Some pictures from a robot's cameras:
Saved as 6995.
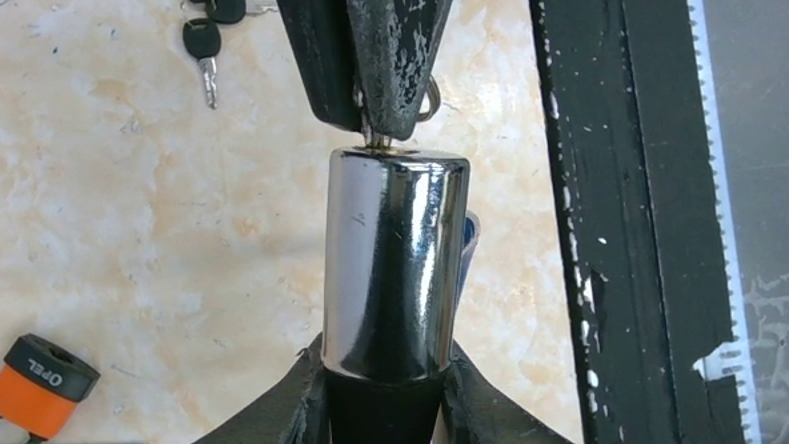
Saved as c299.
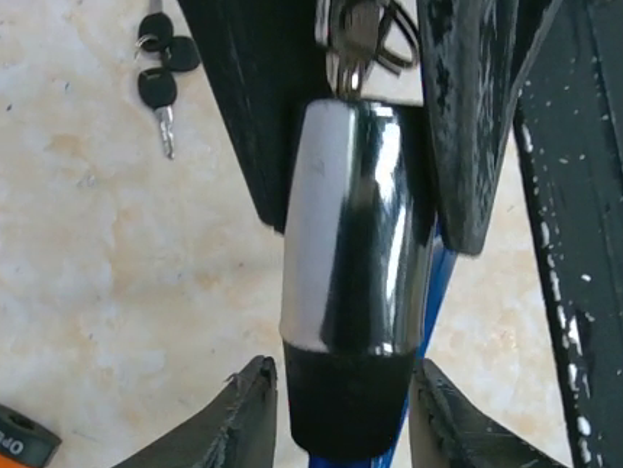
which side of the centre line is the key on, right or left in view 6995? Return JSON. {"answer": "left"}
